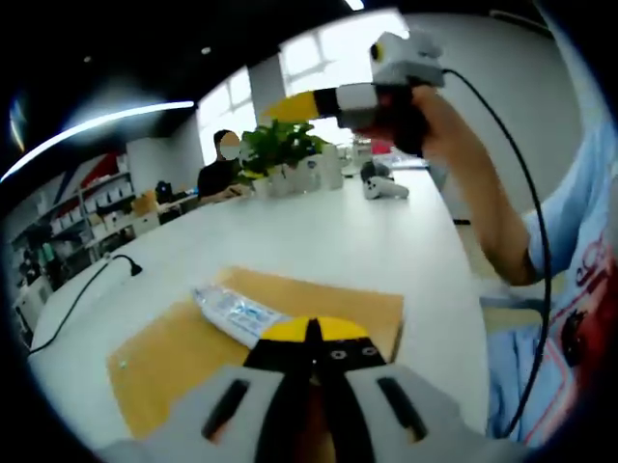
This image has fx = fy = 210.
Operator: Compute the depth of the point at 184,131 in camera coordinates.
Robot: Roughly 141.7 inches from the viewpoint.
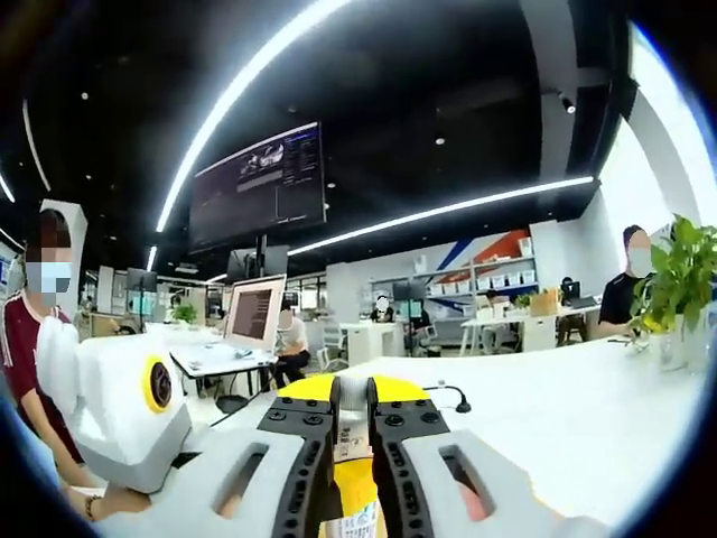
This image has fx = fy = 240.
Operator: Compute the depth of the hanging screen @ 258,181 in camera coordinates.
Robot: Roughly 27.5 inches from the viewpoint.
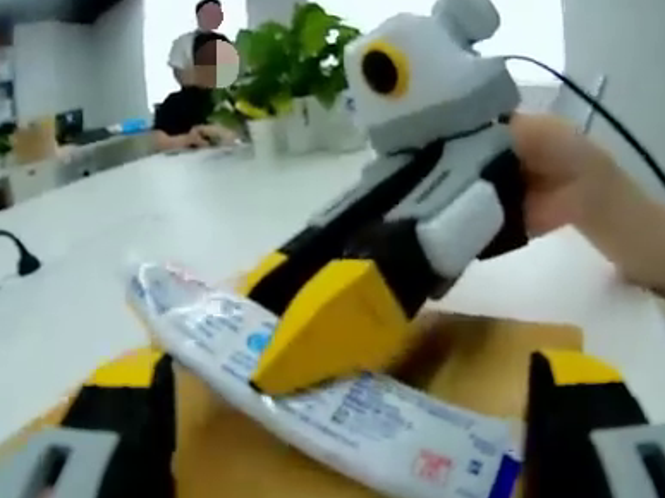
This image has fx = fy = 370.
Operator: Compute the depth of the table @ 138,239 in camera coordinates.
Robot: Roughly 15.8 inches from the viewpoint.
